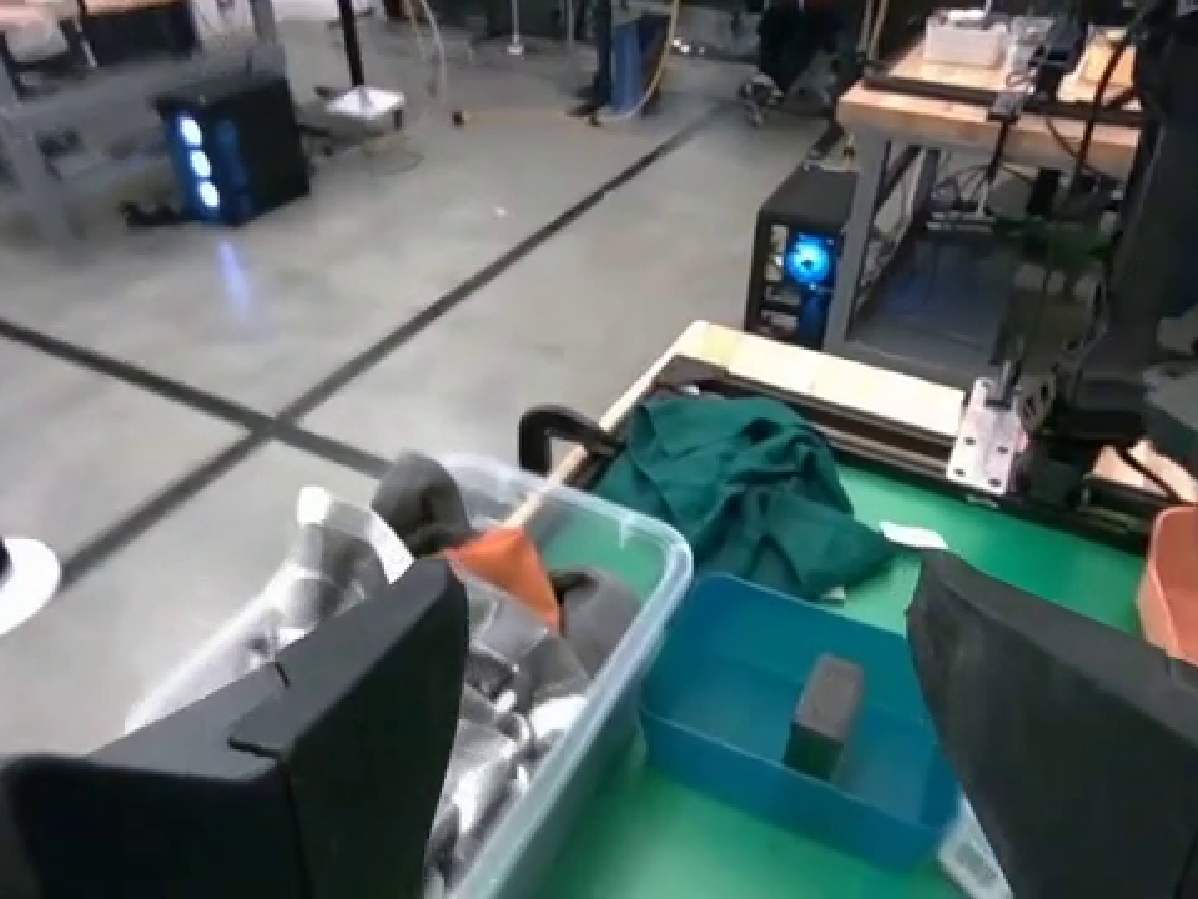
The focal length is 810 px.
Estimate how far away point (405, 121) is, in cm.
454.6
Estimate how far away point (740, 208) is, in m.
3.590
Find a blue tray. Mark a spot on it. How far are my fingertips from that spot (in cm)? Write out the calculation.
Where the fingertips would meet: pixel (686, 598), depth ≈ 11.0 cm
Blue tray: pixel (749, 638), depth ≈ 57.1 cm
Ahead = object depth − fingertip depth = 57.1 − 11.0 = 46.1 cm
Right of the fingertips ≈ 8.8 cm
Down from the fingertips ≈ 10.9 cm
Total distance = √(ahead² + right² + down²) = √(46.1² + 8.8² + 10.9²) = 48.2 cm
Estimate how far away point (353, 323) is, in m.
2.745
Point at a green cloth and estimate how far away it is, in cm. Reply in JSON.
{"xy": [722, 470], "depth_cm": 68.3}
